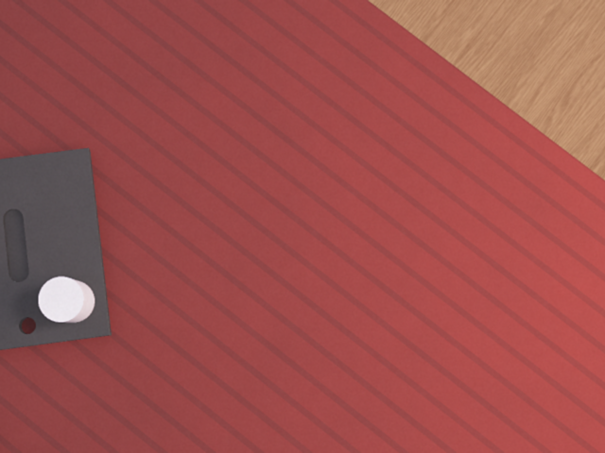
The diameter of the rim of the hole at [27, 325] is 0.013m.
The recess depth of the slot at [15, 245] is 0.005m.
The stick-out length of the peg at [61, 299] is 0.048m.
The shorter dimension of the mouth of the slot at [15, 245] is 0.015m.
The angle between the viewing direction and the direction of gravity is 8°.
